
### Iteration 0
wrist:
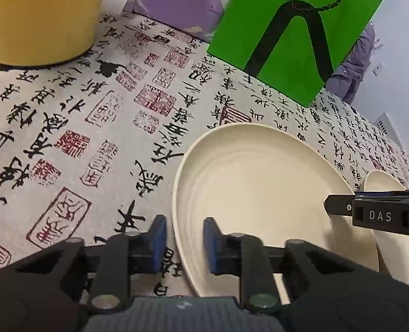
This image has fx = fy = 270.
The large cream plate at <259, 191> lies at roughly 21.3 centimetres from the camera.
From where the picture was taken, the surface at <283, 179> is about 22.9 centimetres away.

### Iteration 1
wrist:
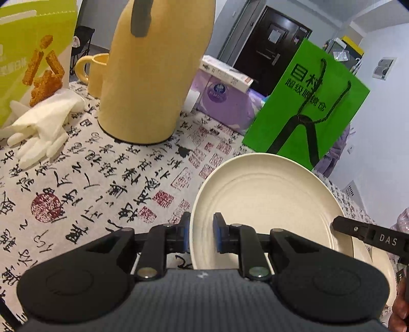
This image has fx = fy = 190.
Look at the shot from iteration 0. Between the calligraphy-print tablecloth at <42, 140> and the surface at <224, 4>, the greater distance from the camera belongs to the surface at <224, 4>.
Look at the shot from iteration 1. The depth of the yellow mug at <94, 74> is 29.8 centimetres.
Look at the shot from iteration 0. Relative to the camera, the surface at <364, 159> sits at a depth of 37.3 centimetres.
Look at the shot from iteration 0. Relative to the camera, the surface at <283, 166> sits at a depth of 23.8 centimetres.
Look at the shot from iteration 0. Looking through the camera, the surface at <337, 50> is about 31.7 centimetres away.
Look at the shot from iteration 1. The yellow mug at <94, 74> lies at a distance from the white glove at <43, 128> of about 17.2 centimetres.
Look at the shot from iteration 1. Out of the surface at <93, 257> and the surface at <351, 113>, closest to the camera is the surface at <93, 257>.
